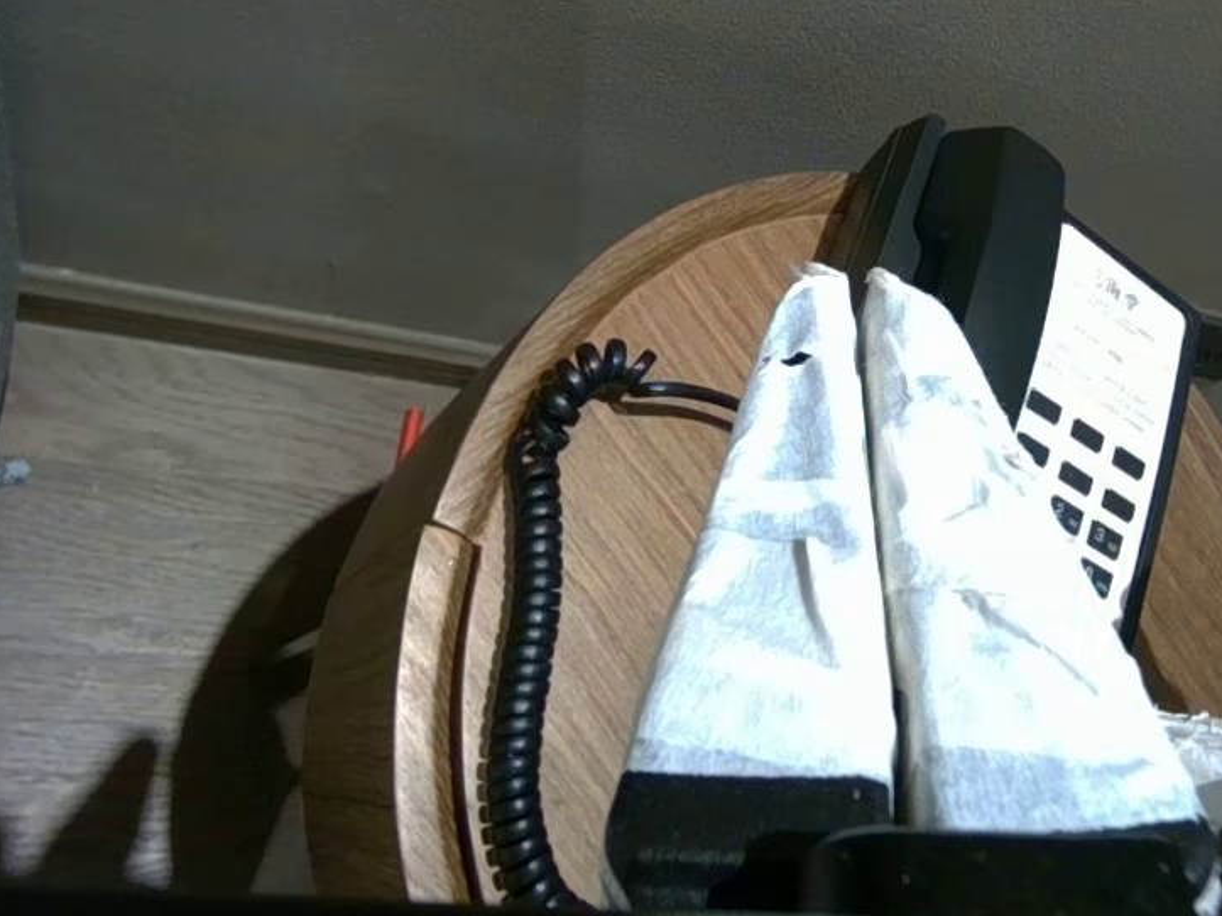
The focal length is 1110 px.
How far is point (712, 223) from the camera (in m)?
0.413
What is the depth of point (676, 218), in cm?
40.5
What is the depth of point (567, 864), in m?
0.317
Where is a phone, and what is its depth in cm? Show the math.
Location: (1082, 337)
Edges: (891, 135), (1168, 488)
Size in pixels = sqrt((1168 - 891)**2 + (488 - 135)**2) = 449 px
Real size ~ 16.8 cm
Depth = focal length * real size / size in pixels = 1110 * 16.8 / 449 = 41.5 cm
